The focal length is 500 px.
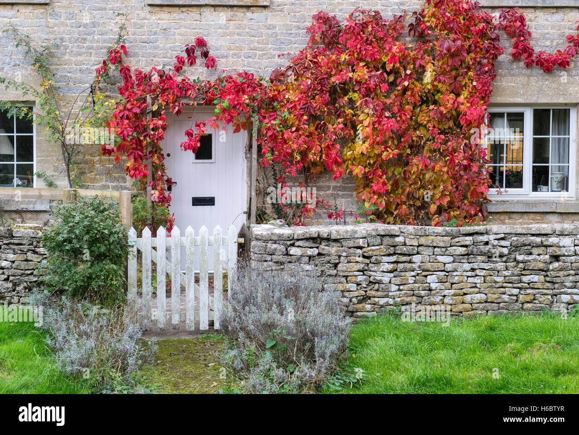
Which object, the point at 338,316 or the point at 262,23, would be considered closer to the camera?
the point at 338,316

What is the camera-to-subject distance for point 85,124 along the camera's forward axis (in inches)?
280

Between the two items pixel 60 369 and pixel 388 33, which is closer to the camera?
pixel 60 369

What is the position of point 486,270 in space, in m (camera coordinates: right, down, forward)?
(2.08, 0.56, 5.25)

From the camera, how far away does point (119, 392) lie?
3.72 meters

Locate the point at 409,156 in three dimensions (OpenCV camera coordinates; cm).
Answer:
(176, -90, 732)

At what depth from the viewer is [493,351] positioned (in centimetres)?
432

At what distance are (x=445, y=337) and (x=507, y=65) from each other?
15.8 feet

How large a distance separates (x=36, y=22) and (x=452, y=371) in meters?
7.17

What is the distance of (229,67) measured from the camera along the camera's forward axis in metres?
7.32

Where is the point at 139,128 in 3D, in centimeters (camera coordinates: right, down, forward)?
(-212, -126, 707)

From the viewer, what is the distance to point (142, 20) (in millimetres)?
7263

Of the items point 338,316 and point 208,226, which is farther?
point 208,226

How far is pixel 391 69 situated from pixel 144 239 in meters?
4.38

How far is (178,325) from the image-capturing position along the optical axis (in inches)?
204

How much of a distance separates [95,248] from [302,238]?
6.55ft

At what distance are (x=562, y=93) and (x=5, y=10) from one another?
8258 mm

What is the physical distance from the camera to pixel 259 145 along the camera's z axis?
737 cm

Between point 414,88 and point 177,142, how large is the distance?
3571 millimetres

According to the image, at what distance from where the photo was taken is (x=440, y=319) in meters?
5.08
